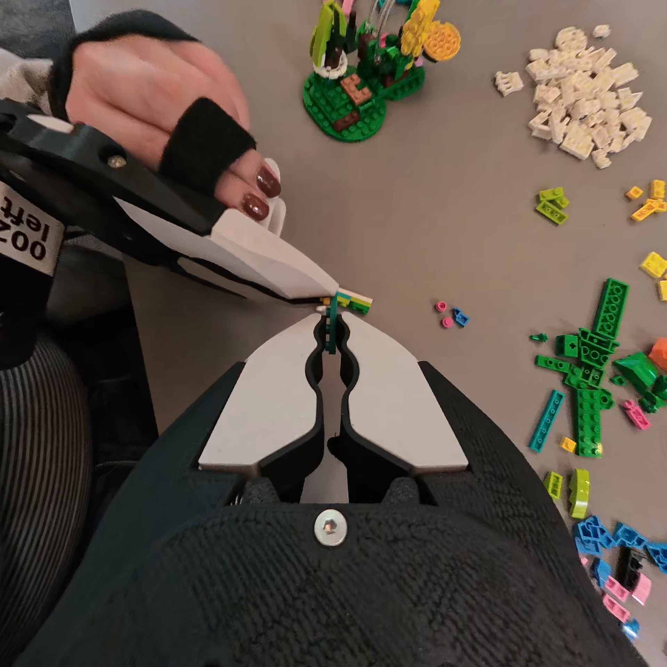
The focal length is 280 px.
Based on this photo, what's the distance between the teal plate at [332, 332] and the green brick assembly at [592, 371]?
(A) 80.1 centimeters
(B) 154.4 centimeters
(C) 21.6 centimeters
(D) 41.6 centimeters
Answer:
C
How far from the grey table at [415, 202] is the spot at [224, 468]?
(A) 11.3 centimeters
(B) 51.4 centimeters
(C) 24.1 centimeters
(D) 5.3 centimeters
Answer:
C
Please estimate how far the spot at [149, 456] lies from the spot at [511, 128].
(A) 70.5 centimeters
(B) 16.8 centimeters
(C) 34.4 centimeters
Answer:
C
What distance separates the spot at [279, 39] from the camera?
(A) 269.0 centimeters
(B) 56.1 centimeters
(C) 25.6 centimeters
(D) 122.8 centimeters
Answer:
C
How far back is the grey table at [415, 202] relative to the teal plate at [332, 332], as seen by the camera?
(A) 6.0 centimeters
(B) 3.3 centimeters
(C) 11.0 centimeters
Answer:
C
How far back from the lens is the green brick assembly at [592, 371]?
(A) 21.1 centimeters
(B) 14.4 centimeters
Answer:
A
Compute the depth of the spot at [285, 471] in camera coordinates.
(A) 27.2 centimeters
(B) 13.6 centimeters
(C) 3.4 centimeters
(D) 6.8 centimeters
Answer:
D
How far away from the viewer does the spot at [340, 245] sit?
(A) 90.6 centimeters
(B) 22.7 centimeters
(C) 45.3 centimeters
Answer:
B
